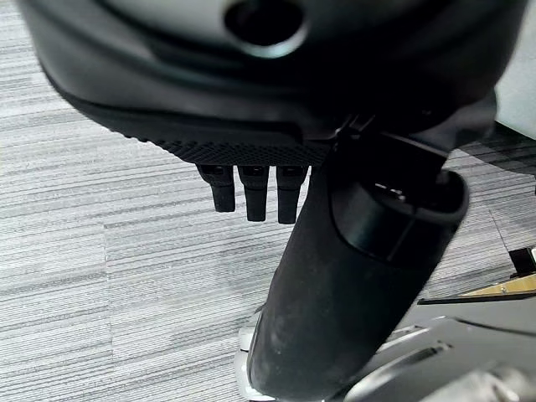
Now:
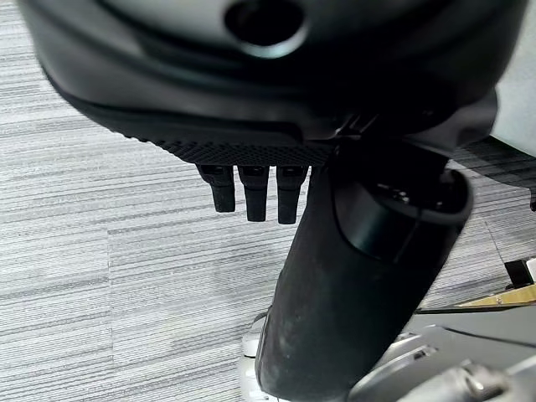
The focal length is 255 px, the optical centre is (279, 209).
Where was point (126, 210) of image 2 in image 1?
[122, 204]
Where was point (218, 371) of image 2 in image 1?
[218, 364]
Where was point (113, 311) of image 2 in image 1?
[111, 306]
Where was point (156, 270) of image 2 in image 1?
[154, 264]
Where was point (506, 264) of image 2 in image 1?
[510, 252]
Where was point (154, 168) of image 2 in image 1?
[149, 161]
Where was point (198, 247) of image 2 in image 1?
[197, 240]
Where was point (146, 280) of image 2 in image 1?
[144, 275]
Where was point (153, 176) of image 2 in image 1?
[149, 168]
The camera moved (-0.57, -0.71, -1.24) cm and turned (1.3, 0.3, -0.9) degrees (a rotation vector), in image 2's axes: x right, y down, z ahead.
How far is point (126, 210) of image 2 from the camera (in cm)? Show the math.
Same point in image 1: (122, 204)
Lens distortion: small
With the camera's turn undone = (122, 204) rotated by (-1.3, -0.3, 0.9) degrees = (120, 207)
Parallax in x = 120 - 126 = -6 px, too small to triangulate
Estimated depth ≈ 59.9 cm
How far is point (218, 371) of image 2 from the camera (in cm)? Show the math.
Same point in image 1: (218, 364)
Lens distortion: small
With the camera's turn undone = (218, 364) rotated by (-1.3, -0.3, 0.9) degrees = (213, 371)
Parallax in x = 213 - 218 = -5 px, too small to triangulate
Estimated depth ≈ 52.4 cm
